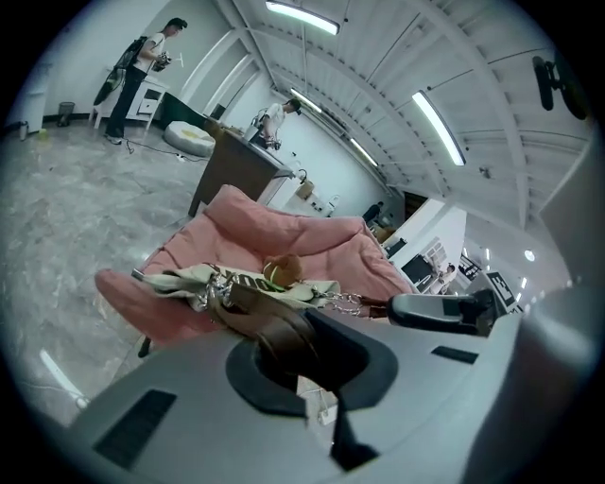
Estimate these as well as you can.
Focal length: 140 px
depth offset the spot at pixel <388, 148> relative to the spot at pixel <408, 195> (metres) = -0.88
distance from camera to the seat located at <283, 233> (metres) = 0.63
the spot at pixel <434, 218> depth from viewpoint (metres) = 2.29
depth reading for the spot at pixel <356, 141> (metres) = 3.69
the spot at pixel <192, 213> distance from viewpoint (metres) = 1.01
